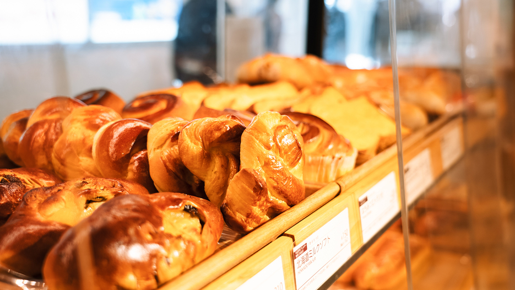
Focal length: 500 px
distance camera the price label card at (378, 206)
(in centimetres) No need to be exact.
Its depth is about 54 cm.
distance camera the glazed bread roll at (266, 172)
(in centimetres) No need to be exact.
Its depth is about 40 cm.
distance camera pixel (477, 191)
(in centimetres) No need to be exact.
Its depth is about 73 cm.
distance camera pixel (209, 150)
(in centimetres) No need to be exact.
Its depth is about 41 cm.
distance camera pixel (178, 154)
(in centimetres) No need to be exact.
Its depth is about 42 cm.
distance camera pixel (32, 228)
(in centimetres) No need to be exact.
Its depth is about 35 cm.
